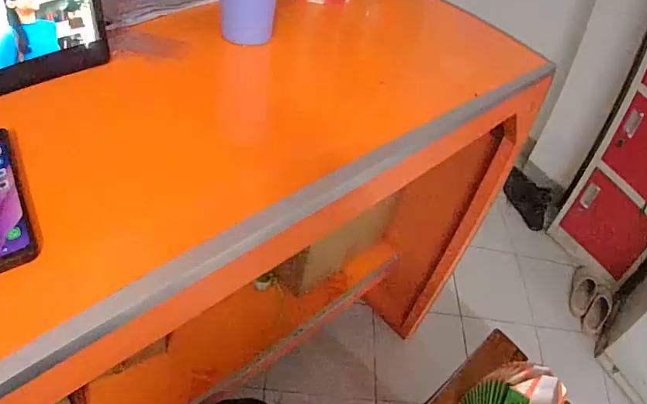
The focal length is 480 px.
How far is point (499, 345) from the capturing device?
2.675 feet

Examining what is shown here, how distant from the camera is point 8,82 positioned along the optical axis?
0.425 m

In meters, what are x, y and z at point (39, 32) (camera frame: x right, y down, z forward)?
(-0.276, -0.195, 0.417)

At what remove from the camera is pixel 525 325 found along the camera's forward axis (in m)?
1.392

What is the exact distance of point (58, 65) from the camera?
451 millimetres

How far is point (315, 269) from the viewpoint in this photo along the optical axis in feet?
3.663

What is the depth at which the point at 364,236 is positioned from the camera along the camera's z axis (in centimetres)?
114.7

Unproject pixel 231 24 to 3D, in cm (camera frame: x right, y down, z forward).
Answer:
(-9.3, -21.1, 52.7)

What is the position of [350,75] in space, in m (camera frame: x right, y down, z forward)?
(0.063, -0.245, 0.910)

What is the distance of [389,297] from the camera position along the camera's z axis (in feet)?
4.112

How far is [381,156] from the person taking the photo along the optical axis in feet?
1.419

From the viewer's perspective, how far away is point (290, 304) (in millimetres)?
1115
